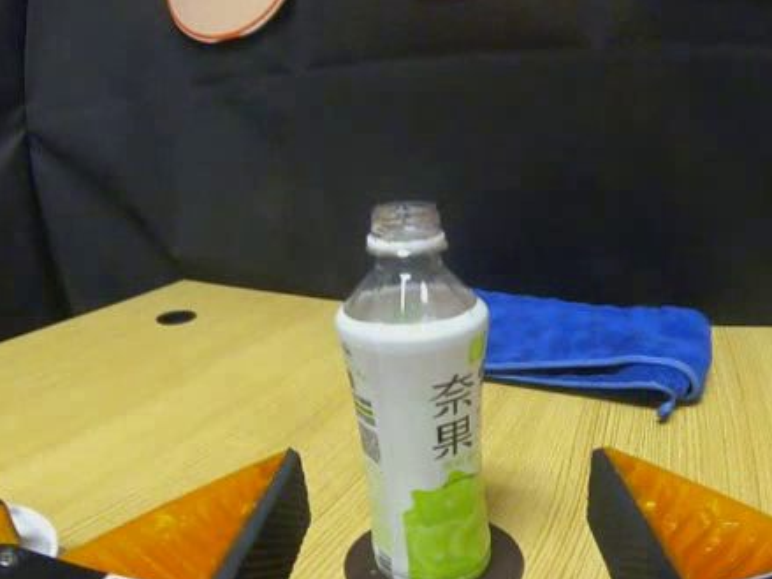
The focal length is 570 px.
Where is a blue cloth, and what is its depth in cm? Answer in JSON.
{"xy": [565, 342], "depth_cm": 45.6}
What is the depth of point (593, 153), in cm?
49.4
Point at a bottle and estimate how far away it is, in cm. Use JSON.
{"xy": [415, 315], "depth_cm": 19.0}
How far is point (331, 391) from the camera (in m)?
0.454
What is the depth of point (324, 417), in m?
0.409
